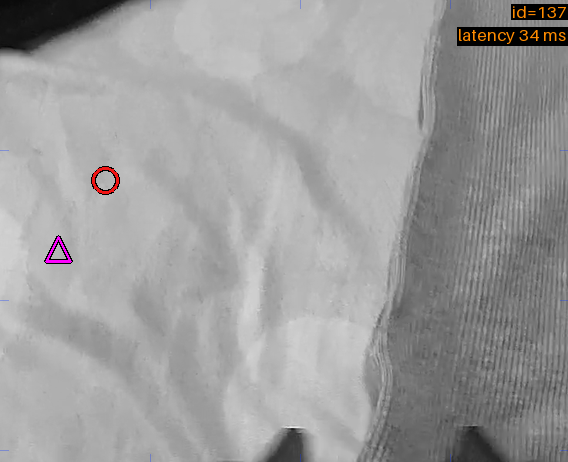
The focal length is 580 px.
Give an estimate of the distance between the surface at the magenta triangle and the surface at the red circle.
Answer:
3.1 cm.
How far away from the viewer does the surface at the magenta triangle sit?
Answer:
19.6 cm.
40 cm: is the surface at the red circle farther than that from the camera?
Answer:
Nope.
